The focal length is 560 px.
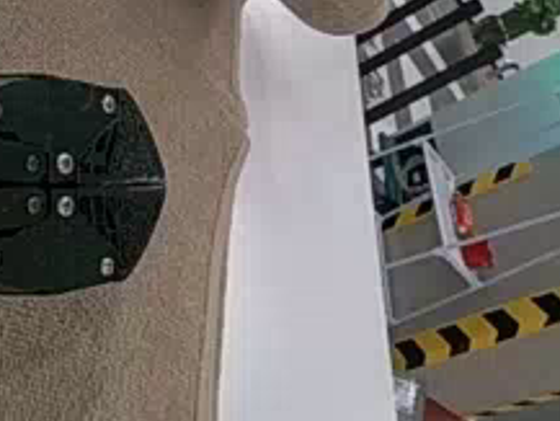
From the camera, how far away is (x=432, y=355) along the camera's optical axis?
2.129 meters

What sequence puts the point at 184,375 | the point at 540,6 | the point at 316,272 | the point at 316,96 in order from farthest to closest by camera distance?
the point at 540,6, the point at 316,96, the point at 316,272, the point at 184,375

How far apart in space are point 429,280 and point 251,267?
2.015 metres

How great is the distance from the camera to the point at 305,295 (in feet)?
1.195

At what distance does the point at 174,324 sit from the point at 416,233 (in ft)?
7.381

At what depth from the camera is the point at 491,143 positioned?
2410 mm

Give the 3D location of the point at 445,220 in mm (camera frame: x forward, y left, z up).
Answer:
(1949, -590, -37)

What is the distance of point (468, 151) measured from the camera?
2.481 meters

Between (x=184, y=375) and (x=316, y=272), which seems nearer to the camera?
(x=184, y=375)

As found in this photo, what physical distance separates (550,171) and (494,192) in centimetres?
24.7

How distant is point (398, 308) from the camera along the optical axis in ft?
7.444

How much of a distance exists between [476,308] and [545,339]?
0.292 metres

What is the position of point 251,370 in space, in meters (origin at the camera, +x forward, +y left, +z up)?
(0.294, 0.013, -0.081)

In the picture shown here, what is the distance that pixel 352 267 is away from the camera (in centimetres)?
43.1

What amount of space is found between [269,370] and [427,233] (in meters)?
2.164

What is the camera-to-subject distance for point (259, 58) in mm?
454

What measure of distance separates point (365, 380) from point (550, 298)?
5.807 ft

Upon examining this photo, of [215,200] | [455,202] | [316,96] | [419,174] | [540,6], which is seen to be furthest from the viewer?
[540,6]

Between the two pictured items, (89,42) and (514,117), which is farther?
(514,117)

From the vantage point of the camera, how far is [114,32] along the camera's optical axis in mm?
295

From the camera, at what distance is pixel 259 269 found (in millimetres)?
335

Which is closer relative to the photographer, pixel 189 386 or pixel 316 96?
pixel 189 386

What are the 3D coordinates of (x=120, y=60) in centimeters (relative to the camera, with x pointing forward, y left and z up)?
(29.2, 8.0, 7.6)
